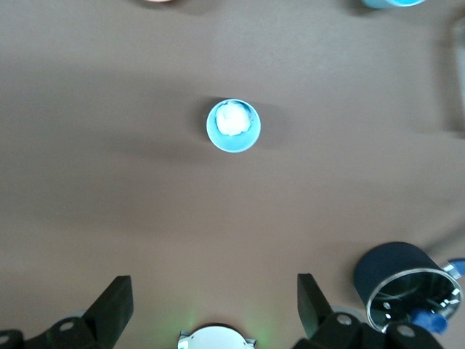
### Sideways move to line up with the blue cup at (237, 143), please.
About 19 millimetres right.

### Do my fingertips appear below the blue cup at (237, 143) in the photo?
Yes.

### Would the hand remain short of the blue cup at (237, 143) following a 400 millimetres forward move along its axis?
No

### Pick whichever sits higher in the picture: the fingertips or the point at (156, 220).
In the picture, the point at (156, 220) appears higher than the fingertips.

